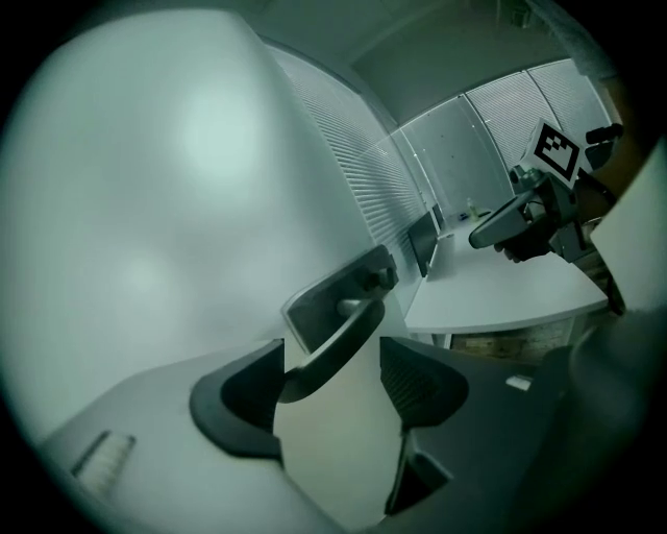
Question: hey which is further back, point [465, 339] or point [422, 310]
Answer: Point [465, 339].

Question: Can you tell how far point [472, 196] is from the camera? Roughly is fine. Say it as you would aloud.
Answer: Sixty-seven inches.

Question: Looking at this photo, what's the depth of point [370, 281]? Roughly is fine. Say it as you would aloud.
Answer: Eight inches.

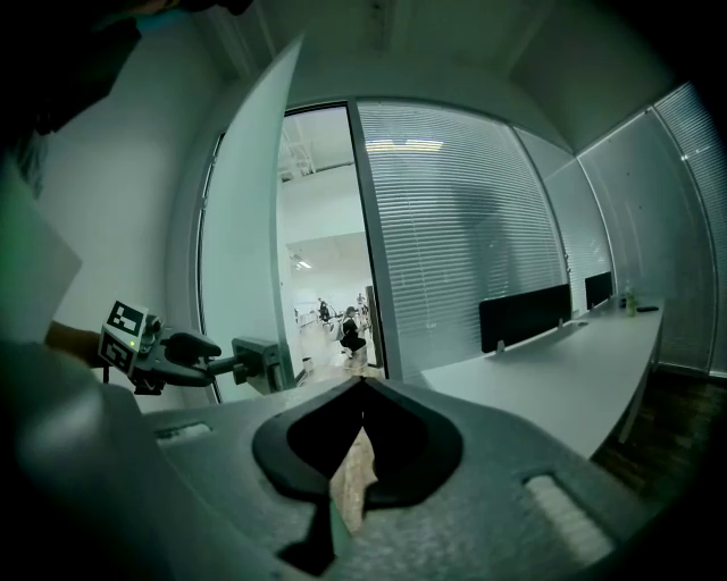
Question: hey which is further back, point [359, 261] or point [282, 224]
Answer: Point [359, 261].

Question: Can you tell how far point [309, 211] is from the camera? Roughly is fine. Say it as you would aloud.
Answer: Ninety-nine inches.

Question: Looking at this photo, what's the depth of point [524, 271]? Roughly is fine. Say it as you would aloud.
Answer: Twenty-eight inches.

